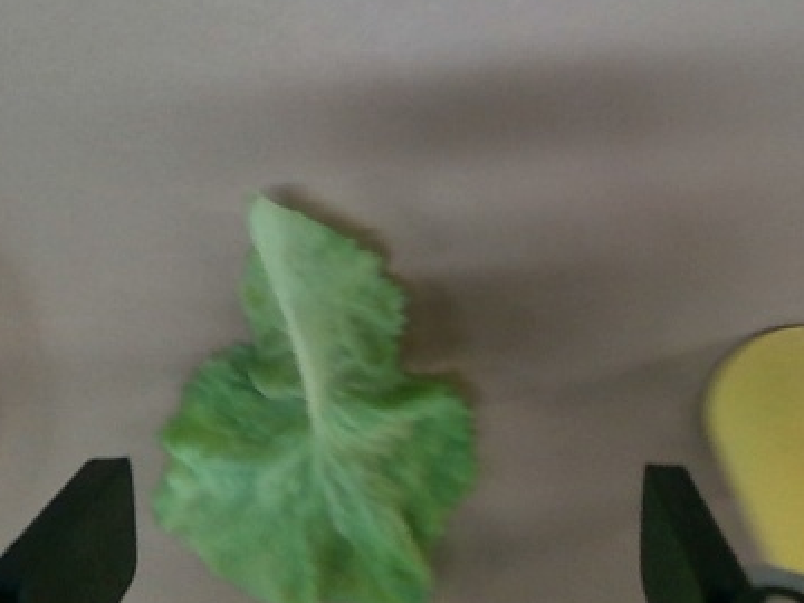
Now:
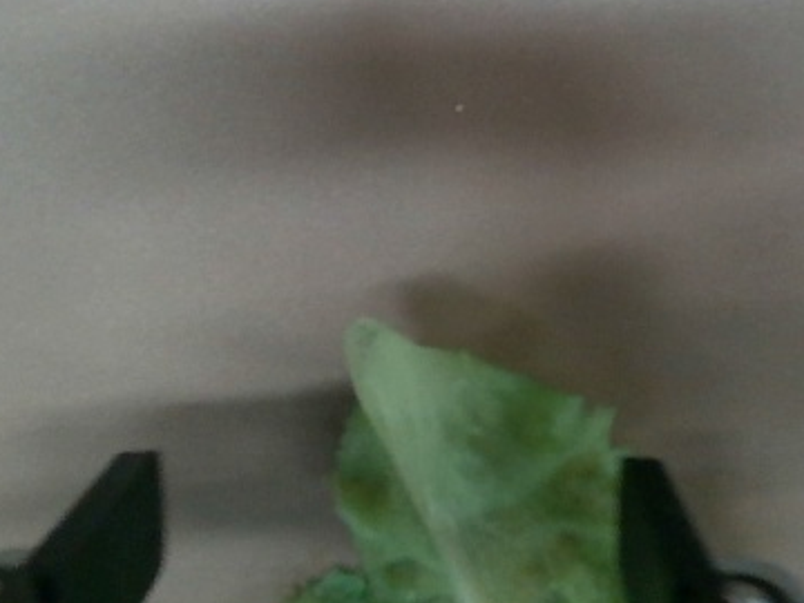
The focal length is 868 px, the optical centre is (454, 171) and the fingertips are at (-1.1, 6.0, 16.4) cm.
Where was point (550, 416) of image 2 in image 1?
[341, 249]
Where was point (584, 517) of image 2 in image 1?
[360, 305]
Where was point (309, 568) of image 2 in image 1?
[222, 340]
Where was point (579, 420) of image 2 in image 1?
[357, 253]
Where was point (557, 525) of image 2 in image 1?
[345, 310]
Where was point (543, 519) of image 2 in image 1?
[338, 304]
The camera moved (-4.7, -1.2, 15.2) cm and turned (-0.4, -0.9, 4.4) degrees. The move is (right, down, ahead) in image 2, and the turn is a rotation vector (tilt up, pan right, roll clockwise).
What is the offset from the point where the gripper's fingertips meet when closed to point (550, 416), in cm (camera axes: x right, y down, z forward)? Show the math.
Same point in image 1: (341, 249)
Lens distortion: small
Corrected for the turn = (341, 249) rotated by (0.4, 0.9, -4.4) degrees = (361, 251)
Parallax in x = 361 − 550 = -189 px
Pixels from centre = 361 − 454 = -93 px
Depth = (focal length × move right − pixels from centre × move ahead) ÷ parallax = (868 × (-4.7) − (-93) × 15.2) ÷ (-189) = (-4079.6 − (-1413.6)) ÷ (-189) = -2666 ÷ (-189) = 14.1 cm
Right of the camera = (x − centre x) × depth ÷ focal length = (550 − 454) × 14.1 ÷ 868 = 1.6 cm
Down from the camera = (y − centre y) × depth ÷ focal length = (416 − 171) × 14.1 ÷ 868 = 4.0 cm
Offset = (right, down, depth) − fingertips = (1.6, 4.0, 14.1) − (-1.1, 6.0, 16.4) = (2.7, -2.0, -2.3) cm
Between the fingers? no
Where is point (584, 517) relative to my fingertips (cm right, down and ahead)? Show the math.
Same point in image 1: (360, 305)
Lens distortion: small
Corrected for the turn = (360, 305) rotated by (0.4, 0.9, -4.4) degrees = (384, 305)
Parallax in y = 305 − 517 = -212 px
Pixels from centre = 305 − 171 = 134 px
Depth = (focal length × move down − pixels from centre × move ahead) ÷ parallax = (868 × (-1.2) − 134 × 15.2) ÷ (-212) = (-1041.6 − 2036.8) ÷ (-212) = -3078.4 ÷ (-212) = 14.5 cm
Right of the camera = (x − centre x) × depth ÷ focal length = (584 − 454) × 14.5 ÷ 868 = 2.2 cm
Down from the camera = (y − centre y) × depth ÷ focal length = (517 − 171) × 14.5 ÷ 868 = 5.8 cm
Offset = (right, down, depth) − fingertips = (2.2, 5.8, 14.5) − (-1.1, 6.0, 16.4) = (3.3, -0.2, -1.9) cm
Between the fingers? maybe
